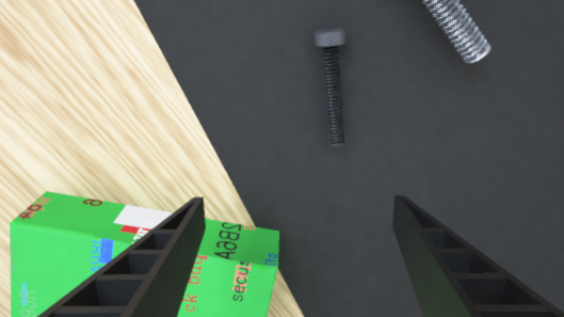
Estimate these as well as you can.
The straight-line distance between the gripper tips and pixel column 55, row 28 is 11.3 centimeters.
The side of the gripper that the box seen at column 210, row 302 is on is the left.
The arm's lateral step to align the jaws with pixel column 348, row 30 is 1.8 centimeters right.
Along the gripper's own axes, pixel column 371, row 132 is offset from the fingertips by 2.9 centimeters right, 1.4 centimeters up and 4.3 centimeters forward.
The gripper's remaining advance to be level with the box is 1.6 centimeters.
